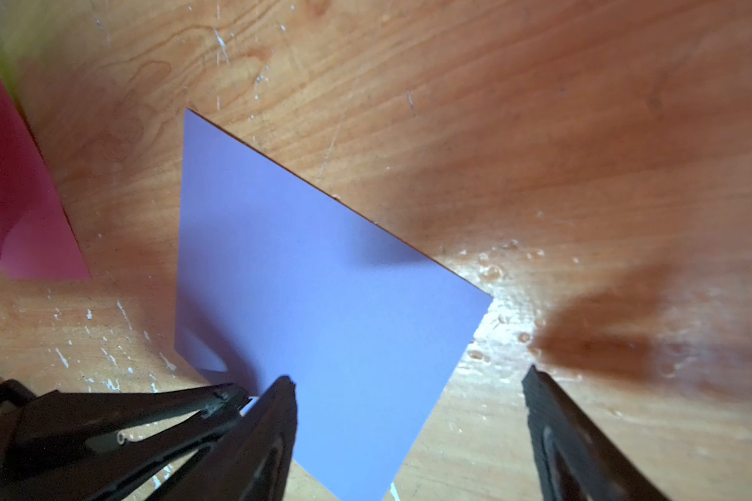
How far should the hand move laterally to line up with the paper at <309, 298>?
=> 4.5 centimeters left
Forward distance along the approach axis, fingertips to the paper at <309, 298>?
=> approx. 4.7 centimeters
